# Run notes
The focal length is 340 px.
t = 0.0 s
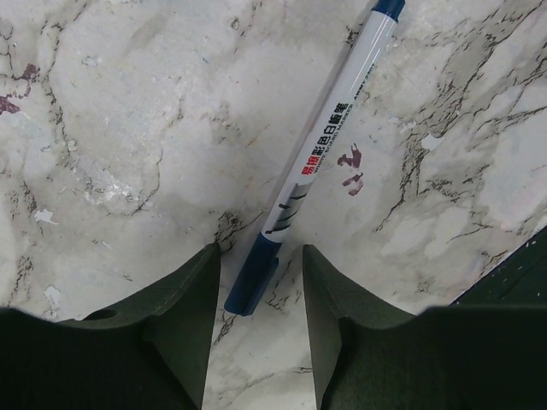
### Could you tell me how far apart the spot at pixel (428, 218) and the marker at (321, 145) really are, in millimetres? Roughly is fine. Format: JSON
{"answer_mm": 63}

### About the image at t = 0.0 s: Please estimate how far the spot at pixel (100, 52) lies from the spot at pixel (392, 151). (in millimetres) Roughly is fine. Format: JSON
{"answer_mm": 119}

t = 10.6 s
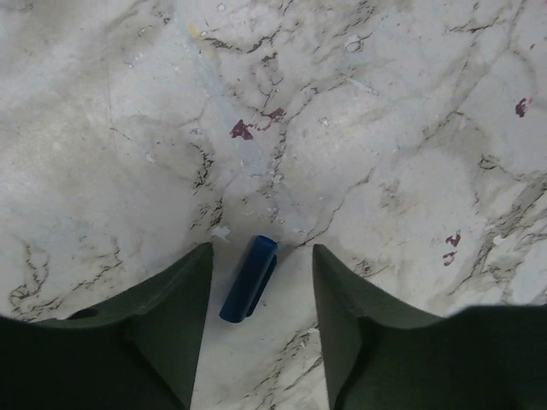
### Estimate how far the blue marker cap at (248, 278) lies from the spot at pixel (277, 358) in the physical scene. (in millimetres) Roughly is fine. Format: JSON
{"answer_mm": 57}

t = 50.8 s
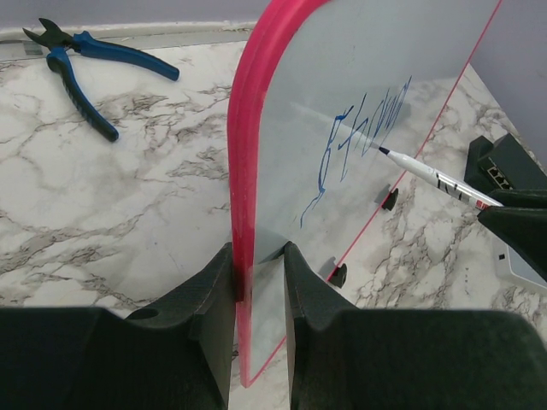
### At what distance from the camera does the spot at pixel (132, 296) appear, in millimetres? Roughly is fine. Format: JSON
{"answer_mm": 295}

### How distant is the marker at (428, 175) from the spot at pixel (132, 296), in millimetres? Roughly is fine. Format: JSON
{"answer_mm": 258}

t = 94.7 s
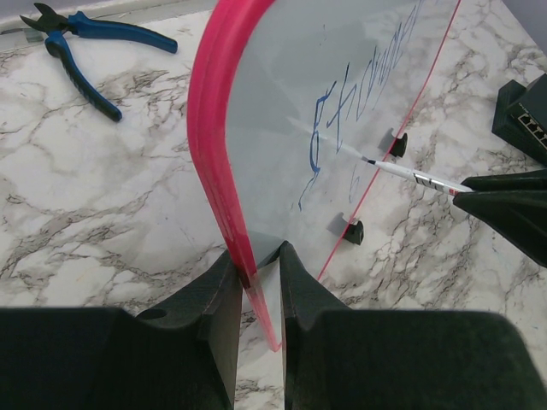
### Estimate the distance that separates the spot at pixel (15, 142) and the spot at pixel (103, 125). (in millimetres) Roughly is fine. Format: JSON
{"answer_mm": 78}

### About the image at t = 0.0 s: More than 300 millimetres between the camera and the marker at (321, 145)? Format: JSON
{"answer": false}

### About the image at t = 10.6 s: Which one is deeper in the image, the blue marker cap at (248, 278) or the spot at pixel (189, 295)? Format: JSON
{"answer": "blue marker cap at (248, 278)"}

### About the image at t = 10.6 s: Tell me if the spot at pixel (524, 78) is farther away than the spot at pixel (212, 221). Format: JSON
{"answer": true}

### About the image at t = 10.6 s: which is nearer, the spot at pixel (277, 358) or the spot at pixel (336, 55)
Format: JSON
{"answer": "spot at pixel (336, 55)"}

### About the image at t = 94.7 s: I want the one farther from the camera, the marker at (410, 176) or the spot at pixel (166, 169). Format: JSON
{"answer": "spot at pixel (166, 169)"}

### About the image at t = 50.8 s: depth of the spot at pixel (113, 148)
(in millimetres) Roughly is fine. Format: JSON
{"answer_mm": 339}

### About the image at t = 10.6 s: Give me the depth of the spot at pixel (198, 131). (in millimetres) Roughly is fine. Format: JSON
{"answer_mm": 138}

